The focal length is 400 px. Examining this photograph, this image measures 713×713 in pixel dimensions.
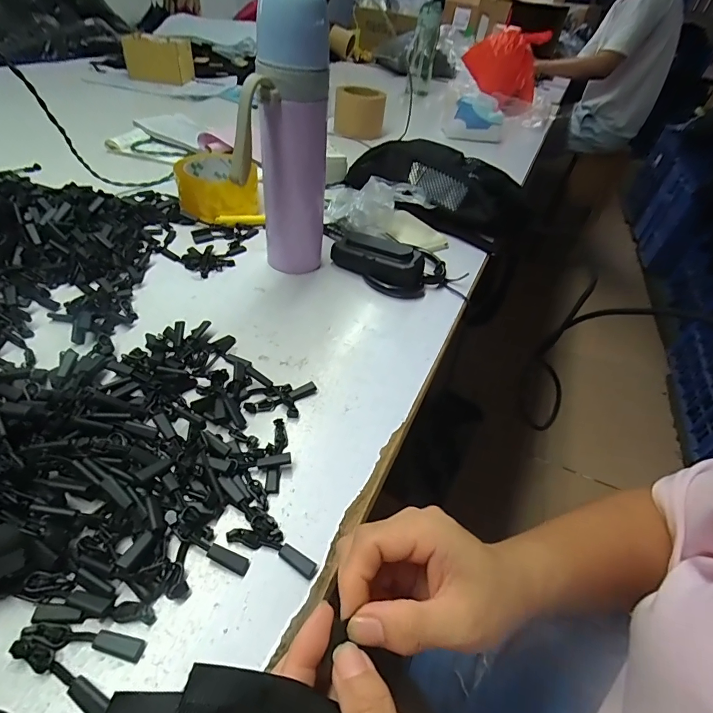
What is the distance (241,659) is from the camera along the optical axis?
206 mm

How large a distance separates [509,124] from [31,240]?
1094 millimetres

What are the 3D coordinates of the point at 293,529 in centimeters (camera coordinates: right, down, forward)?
(-4.0, 11.1, 25.6)

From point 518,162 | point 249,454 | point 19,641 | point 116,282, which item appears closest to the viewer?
point 19,641

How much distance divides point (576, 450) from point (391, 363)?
1.49 m

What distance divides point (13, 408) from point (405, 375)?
0.29 m

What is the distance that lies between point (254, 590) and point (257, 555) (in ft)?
0.06

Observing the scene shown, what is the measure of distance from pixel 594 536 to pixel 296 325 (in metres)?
0.30

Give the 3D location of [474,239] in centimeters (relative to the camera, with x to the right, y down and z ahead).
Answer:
(16.6, -16.5, 55.9)

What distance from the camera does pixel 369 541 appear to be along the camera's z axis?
194 millimetres

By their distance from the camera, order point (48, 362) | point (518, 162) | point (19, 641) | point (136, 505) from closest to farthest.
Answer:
1. point (19, 641)
2. point (136, 505)
3. point (48, 362)
4. point (518, 162)

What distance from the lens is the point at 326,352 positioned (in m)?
0.38

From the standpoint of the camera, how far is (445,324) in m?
0.43

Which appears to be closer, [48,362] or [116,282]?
[48,362]

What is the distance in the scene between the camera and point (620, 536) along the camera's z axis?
0.28 m

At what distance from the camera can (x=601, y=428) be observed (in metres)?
1.58

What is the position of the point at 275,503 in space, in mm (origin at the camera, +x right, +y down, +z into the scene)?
(-55, 99, 268)

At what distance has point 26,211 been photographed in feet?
1.34

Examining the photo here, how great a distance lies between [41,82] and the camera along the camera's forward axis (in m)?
0.92

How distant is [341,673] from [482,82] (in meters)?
1.39

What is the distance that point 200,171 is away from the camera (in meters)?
0.55

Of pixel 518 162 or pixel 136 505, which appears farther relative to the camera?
pixel 518 162

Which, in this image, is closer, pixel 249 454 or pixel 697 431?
pixel 249 454
